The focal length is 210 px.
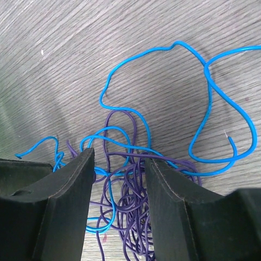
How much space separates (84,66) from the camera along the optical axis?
6.52 inches

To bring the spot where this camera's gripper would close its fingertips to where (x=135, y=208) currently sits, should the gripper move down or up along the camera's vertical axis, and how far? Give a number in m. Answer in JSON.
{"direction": "down", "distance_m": 0.040}

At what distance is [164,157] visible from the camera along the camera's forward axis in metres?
0.14

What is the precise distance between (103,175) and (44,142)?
6.9cm

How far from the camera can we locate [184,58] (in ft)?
0.44

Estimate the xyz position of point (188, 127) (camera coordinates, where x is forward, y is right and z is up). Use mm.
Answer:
(142, 38, 2)

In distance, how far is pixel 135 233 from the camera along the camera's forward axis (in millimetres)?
176

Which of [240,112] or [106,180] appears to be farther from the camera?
[106,180]

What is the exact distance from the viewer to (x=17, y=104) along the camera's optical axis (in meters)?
0.21

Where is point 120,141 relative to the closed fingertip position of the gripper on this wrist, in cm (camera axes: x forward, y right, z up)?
(1.7, 0.0, 0.9)

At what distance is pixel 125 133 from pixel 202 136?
55 mm

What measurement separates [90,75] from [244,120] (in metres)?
0.11

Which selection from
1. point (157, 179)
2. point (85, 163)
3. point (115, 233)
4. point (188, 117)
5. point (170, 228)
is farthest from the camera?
point (115, 233)

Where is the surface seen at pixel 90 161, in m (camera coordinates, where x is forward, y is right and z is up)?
(0.134, -0.025, -0.019)

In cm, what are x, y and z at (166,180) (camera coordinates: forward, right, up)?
(9.2, 1.5, -2.2)

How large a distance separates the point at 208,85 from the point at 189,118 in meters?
0.03

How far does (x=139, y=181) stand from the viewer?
0.535 feet

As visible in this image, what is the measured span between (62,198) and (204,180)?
0.10 meters

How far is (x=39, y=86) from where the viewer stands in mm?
190

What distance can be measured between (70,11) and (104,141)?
10.4 centimetres

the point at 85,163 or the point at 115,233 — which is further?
the point at 115,233

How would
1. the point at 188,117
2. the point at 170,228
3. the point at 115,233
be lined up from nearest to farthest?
the point at 170,228
the point at 188,117
the point at 115,233

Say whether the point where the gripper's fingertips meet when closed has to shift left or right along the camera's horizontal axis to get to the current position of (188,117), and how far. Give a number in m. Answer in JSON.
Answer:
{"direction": "right", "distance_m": 0.046}

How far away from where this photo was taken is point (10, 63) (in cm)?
20.0

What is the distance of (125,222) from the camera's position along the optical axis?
0.18m

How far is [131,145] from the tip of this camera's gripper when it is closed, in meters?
0.02

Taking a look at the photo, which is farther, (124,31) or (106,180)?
(106,180)
